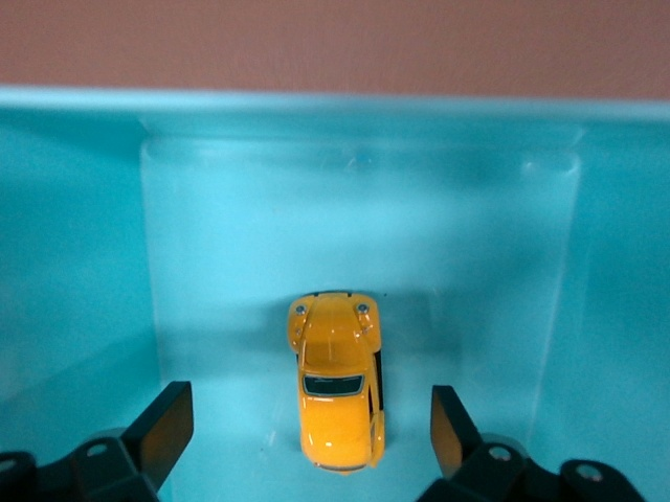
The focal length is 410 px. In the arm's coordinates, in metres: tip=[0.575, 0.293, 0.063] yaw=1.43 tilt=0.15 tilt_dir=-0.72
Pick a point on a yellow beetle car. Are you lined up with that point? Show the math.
Yellow beetle car: at (337, 382)
Going straight down, the gripper lands at: (323, 366)
Error right in the picture ≈ 0.007 m
Error up in the picture ≈ -0.007 m
Picture right, in the arm's axes = (cos(yaw), sin(yaw)) = (cos(1.43), sin(1.43)) = (0.140, 0.990)
Picture up, in the arm's axes = (-sin(yaw), cos(yaw)) = (-0.990, 0.140)
Move = error right * picture right + error up * picture up = 0.007 * (0.140, 0.990) + (-0.007) * (-0.990, 0.140) = (0.008, 0.006) m
New position = tip + move = (0.575, 0.293) + (0.008, 0.006) = (0.583, 0.299) m
Distance to move = sqrt(0.008^2 + 0.006^2) = 0.010 m
Lined up (within 0.02 m)? 0.010 < 0.02, so yes
